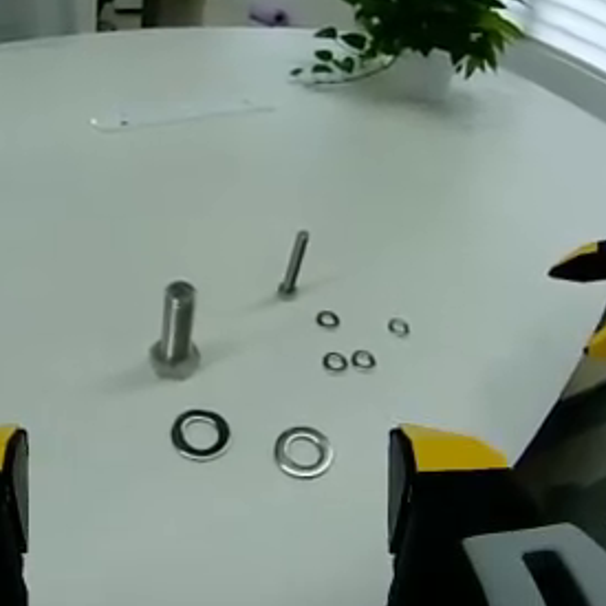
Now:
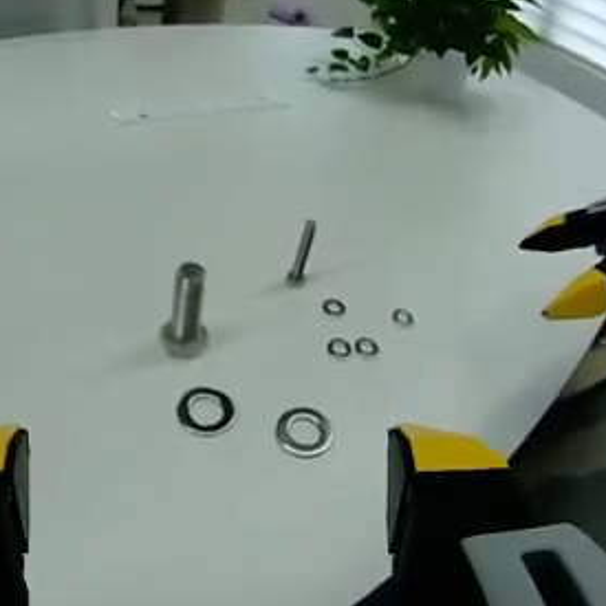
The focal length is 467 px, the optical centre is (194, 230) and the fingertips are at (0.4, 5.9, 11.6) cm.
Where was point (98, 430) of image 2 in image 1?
[89, 455]
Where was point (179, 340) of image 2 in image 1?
[170, 361]
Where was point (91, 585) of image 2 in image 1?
out of view
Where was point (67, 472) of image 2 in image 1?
[62, 495]
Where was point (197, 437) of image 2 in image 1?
[192, 461]
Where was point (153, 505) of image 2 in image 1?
[149, 533]
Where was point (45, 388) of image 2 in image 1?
[34, 403]
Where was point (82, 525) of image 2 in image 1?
[78, 552]
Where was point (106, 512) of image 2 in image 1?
[102, 539]
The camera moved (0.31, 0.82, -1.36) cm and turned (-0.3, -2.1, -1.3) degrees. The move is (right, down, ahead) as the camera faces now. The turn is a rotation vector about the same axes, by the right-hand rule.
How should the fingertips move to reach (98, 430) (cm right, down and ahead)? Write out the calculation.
Match in image 1: (89, 455)
Lens distortion: too large to triangulate
Depth ≈ 26.0 cm
Right of the camera ≈ -5.9 cm
Down from the camera ≈ 12.1 cm
Offset = (right, down, depth) - fingertips = (-5.9, 12.1, 26.0) - (0.4, 5.9, 11.6) = (-6.3, 6.2, 14.4) cm
Between the fingers? no
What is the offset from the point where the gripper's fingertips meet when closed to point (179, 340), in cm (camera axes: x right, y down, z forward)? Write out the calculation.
Match in image 1: (170, 361)
Lens distortion: small
Corrected for the turn = (170, 361) rotated by (0.3, 2.1, 1.3) degrees = (184, 358)
Parallax in y = 358 - 340 = 18 px
Pixels from centre = 358 - 230 = 128 px
Depth = (focal length · move down - pixels from centre · move ahead) / parallax = (467 · 0.82 - 128 · (-1.36)) / 18 = (382.94 - (-174.08)) / 18 = 557.02 / 18 = 30.9 cm
Right of the camera = (x - centre x) · depth / focal length = (179 - 194) · 30.9 / 467 = -1.0 cm
Down from the camera = (y - centre y) · depth / focal length = (340 - 230) · 30.9 / 467 = 7.3 cm
Offset = (right, down, depth) - fingertips = (-1.0, 7.3, 30.9) - (0.4, 5.9, 11.6) = (-1.4, 1.4, 19.3) cm
Between the fingers? no
